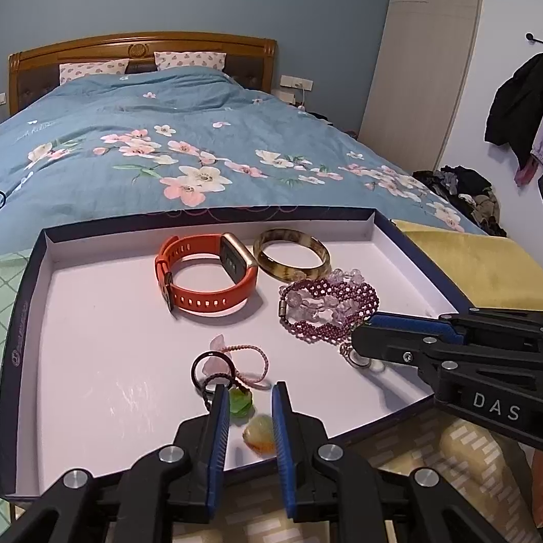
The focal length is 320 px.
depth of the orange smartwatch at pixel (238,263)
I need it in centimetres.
Approx. 20.7 centimetres
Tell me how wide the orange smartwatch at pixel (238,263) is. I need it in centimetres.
Approx. 6.3 centimetres
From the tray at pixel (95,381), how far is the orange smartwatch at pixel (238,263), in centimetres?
Approx. 11.6 centimetres
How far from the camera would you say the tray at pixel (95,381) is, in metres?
Approx. 0.151 metres
